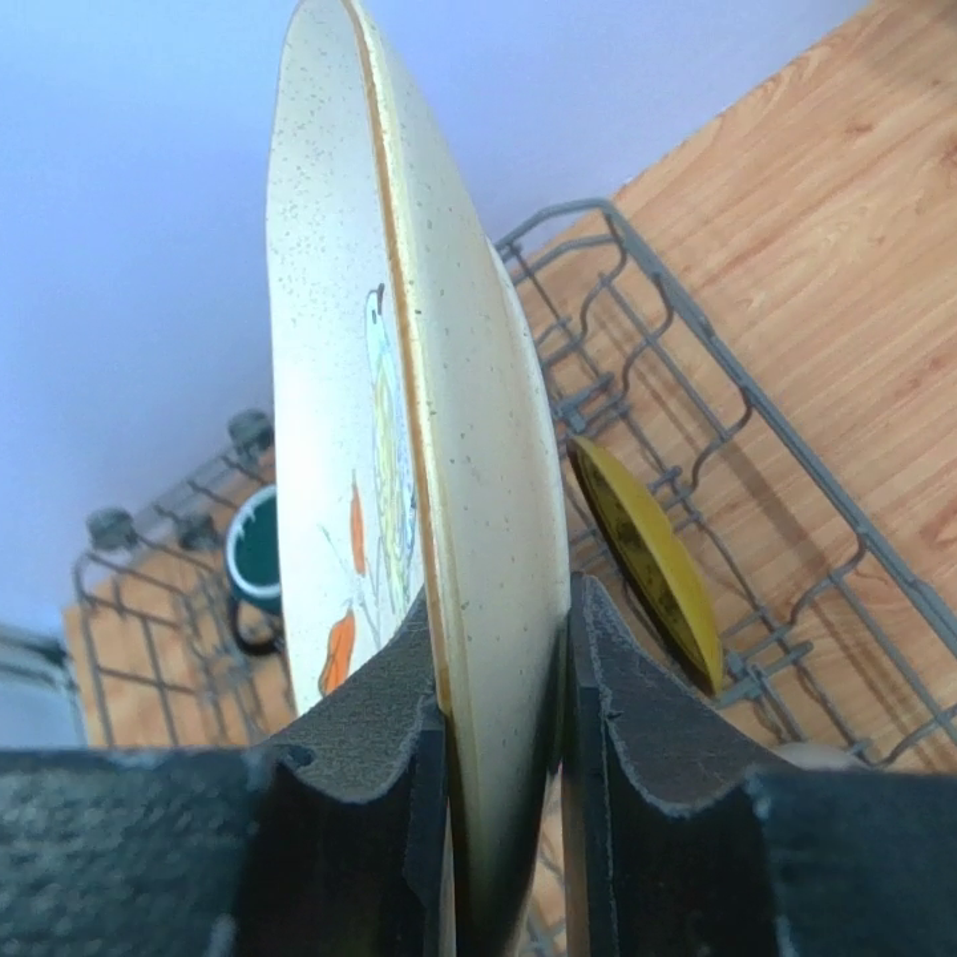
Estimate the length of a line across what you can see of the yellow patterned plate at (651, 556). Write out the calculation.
True size ≈ 12.9 cm
Edge pixels: (583, 438), (722, 680)
Apparent size = √((722 − 583)² + (680 − 438)²) = 279 px
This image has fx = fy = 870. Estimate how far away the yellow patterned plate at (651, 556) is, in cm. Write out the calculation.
Distance from the camera = focal length × true size ÷ apparent size = 870 × 12.9 ÷ 279 = 40.2 cm
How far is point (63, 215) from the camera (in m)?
0.471
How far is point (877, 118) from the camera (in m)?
0.582
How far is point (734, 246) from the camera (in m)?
0.588
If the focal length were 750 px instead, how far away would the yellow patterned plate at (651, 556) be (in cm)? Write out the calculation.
Distance from the camera = focal length × true size ÷ apparent size = 750 × 12.9 ÷ 279 = 34.7 cm
